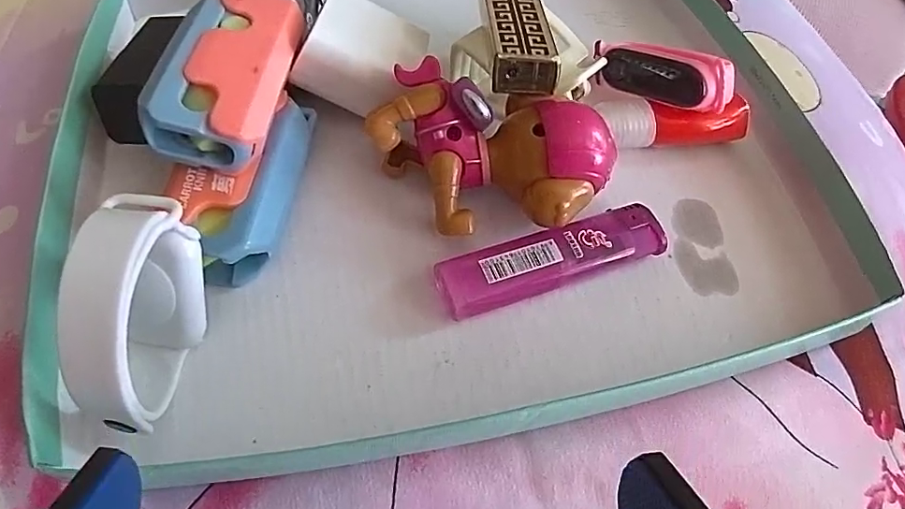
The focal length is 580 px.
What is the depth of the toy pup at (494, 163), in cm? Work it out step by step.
True size: about 7.4 cm
Edges: (365, 122), (593, 195)
Size in pixels = sqrt((593 - 365)^2 + (195 - 122)^2) = 239 px
Distance from the camera = focal length * true size / size in pixels = 580 * 7.4 / 239 = 18.0 cm
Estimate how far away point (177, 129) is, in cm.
15.5
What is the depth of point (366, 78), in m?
0.19
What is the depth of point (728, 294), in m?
0.18
